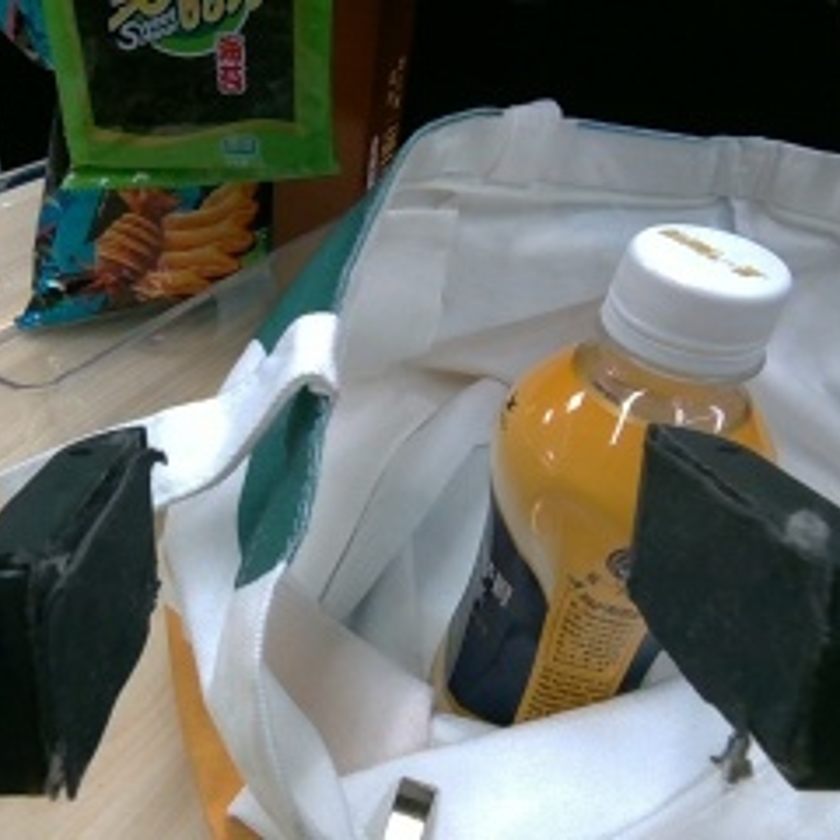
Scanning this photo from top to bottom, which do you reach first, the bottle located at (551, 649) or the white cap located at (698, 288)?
the white cap
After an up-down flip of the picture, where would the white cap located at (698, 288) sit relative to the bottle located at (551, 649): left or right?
right
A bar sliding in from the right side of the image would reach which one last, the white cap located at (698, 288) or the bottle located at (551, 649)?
the bottle
